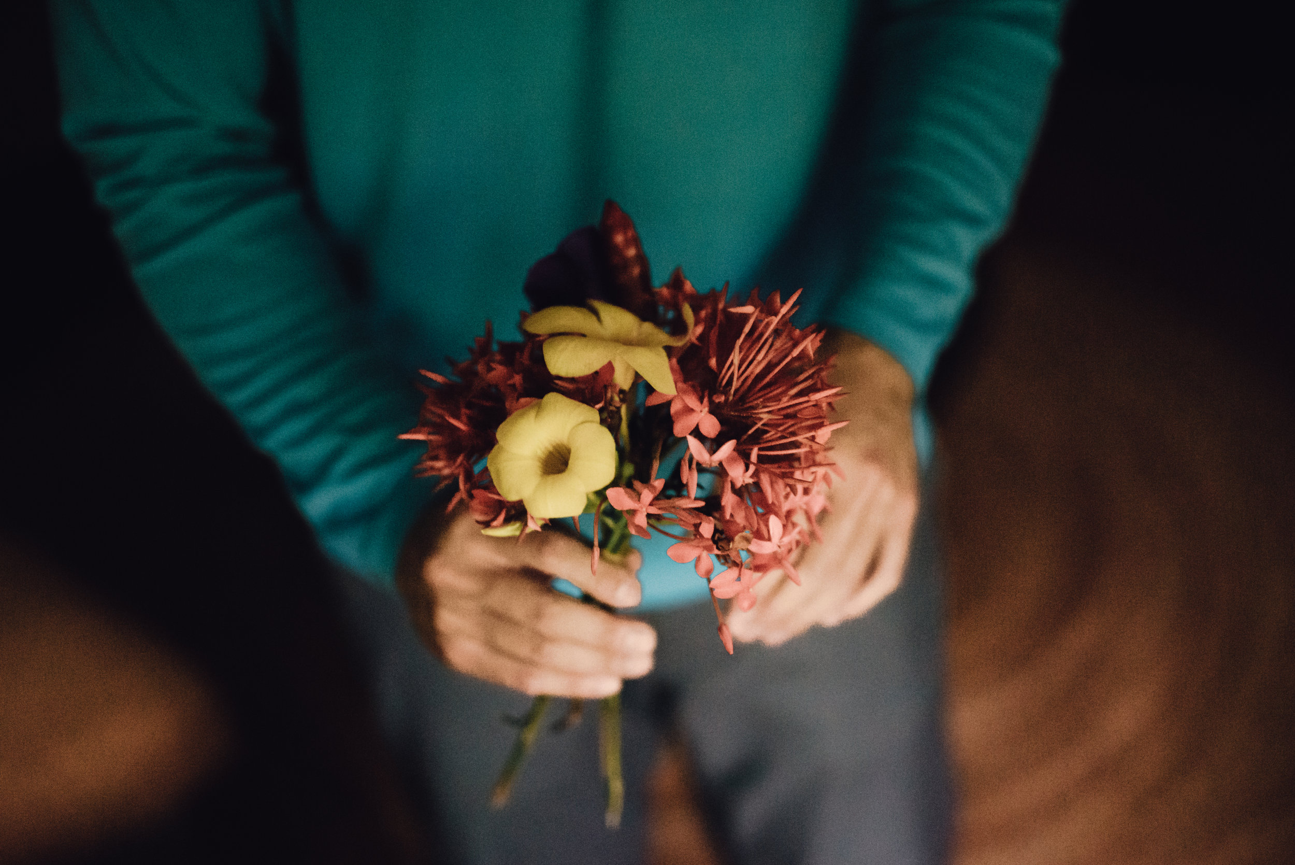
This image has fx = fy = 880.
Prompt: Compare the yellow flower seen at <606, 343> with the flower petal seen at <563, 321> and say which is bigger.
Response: The yellow flower.

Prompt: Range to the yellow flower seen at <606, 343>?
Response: Approximately 31.9 cm.

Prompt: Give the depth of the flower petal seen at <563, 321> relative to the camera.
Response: Approximately 32.4 cm.

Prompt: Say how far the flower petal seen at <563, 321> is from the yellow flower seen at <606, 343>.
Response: Approximately 1.9 cm.

